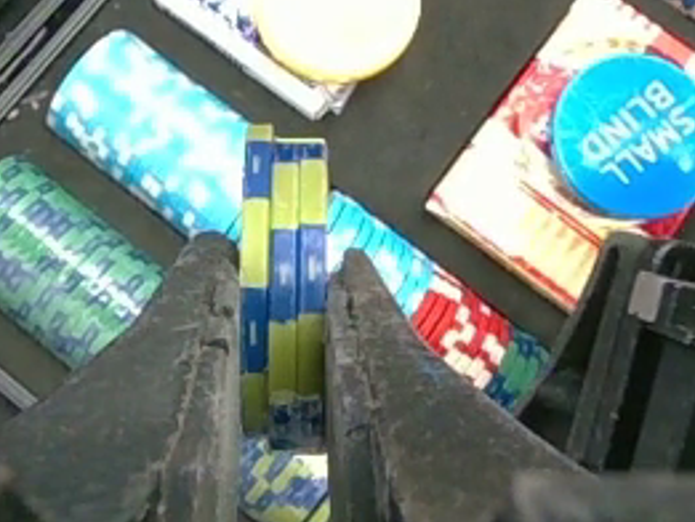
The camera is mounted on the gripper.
Does pixel x=185, y=288 or pixel x=371, y=211 sit farther from the camera?
Pixel x=371, y=211 is the more distant one.
Tell me the distance between pixel x=414, y=411 and pixel x=549, y=78. Give it in m. Roughly is fine.
Approximately 0.27 metres.
In three-dimensional space, how far apart are pixel x=105, y=408 and pixel x=185, y=288 (m)? Roughly is fine.
Around 0.03 metres, point to point.
How far from pixel x=113, y=73 is pixel x=488, y=363 (m)? Roughly is fine.
Somewhere around 0.14 metres.
Of pixel x=549, y=78 and pixel x=414, y=411, which is a longer way from the camera?
pixel x=549, y=78
Give me the depth of pixel x=488, y=363. Give it in m. Roughly is fine.
It's 0.33 metres away.
Find the distance between pixel x=105, y=408 and the camera. Give it in m. Roughly is fine.
Close to 0.09 metres.
